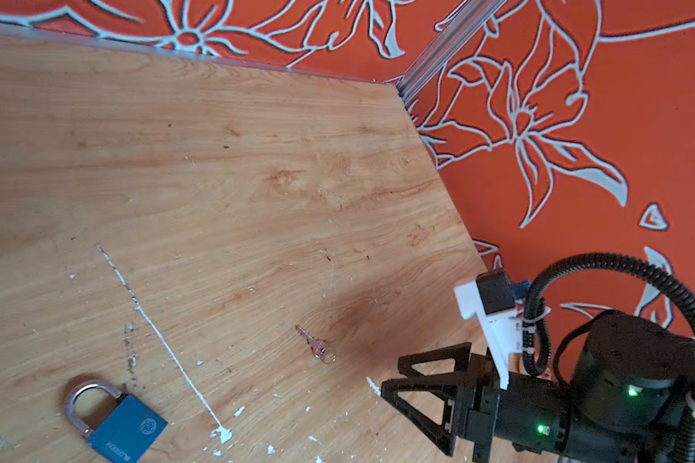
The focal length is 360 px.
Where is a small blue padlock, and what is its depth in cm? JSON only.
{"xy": [132, 428], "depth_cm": 25.1}
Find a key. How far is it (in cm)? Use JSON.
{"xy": [323, 351], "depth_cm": 39.0}
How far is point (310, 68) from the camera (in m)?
0.569
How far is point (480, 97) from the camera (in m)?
0.685
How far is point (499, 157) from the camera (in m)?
0.695
